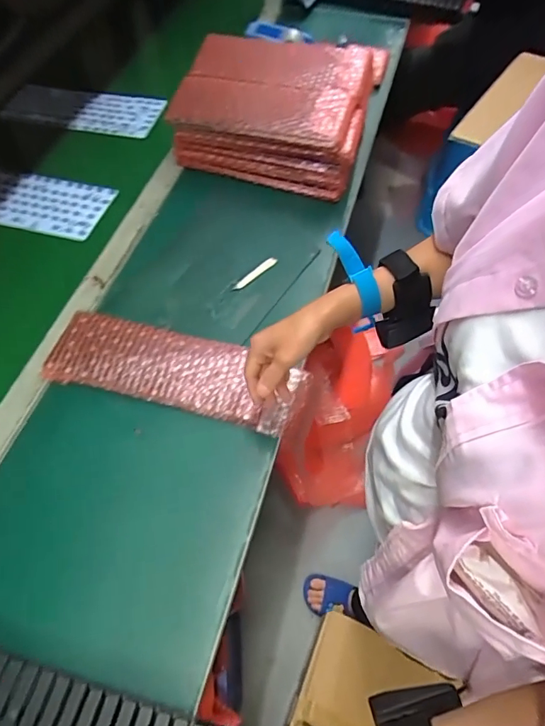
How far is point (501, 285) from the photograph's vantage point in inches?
10.01

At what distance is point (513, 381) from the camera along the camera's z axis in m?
0.231

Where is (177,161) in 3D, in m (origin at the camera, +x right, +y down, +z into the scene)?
(-0.163, -0.346, 0.782)

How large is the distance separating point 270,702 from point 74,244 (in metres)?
1.044

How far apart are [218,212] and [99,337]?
277 mm

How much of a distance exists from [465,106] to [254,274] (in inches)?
57.36

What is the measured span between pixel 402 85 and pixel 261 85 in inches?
34.97

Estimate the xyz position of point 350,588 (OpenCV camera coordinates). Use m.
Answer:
(0.189, 0.545, 1.099)

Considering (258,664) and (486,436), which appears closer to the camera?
(486,436)

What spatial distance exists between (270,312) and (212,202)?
0.763 feet

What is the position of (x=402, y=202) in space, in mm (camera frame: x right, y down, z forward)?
(548, -675, 1917)

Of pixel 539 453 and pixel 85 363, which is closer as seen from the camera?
pixel 539 453

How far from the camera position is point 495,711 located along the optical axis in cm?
30.5

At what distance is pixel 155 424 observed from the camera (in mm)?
634

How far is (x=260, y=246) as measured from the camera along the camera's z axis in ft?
2.244

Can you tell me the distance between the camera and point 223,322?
0.629 metres

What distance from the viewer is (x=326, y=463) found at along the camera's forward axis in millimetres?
1213

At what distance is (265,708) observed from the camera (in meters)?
1.013

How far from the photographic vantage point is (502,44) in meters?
1.443

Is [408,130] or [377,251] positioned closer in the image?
[408,130]

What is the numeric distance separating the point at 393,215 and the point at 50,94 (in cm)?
137.7

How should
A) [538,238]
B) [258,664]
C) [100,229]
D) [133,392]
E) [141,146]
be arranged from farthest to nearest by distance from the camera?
[258,664], [141,146], [100,229], [133,392], [538,238]

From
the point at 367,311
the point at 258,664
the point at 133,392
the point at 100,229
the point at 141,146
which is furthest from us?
the point at 258,664
